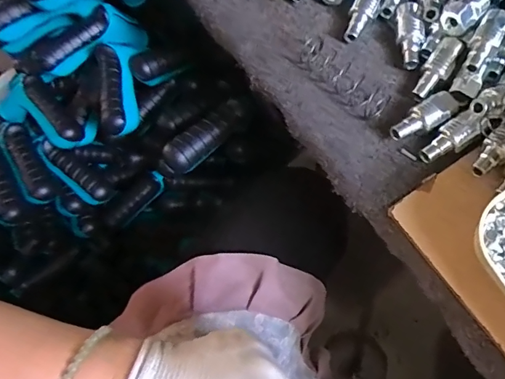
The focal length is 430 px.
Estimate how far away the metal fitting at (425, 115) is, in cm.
31.5
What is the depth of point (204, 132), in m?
0.449
